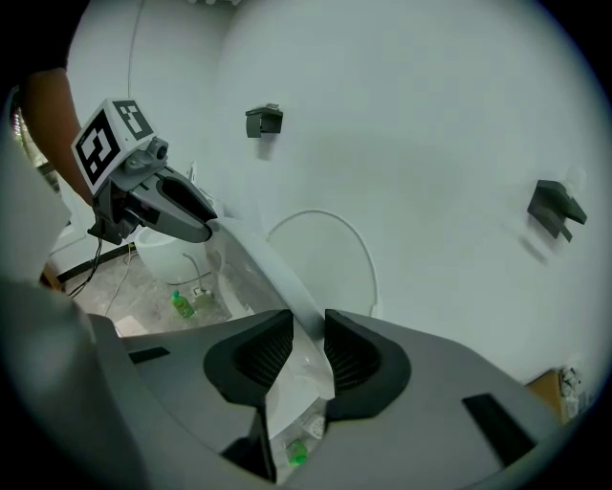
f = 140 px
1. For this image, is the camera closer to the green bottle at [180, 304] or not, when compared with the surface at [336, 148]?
no
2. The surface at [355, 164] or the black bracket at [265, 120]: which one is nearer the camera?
the surface at [355, 164]
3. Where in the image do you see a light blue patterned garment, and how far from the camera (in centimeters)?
No light blue patterned garment in view, so I can't say.
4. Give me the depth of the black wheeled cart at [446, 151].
I don't see the black wheeled cart anywhere in the frame.
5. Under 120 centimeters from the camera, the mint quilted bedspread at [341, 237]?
I can't see the mint quilted bedspread here.
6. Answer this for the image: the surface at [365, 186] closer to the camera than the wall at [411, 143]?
no
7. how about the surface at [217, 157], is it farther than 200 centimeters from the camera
no
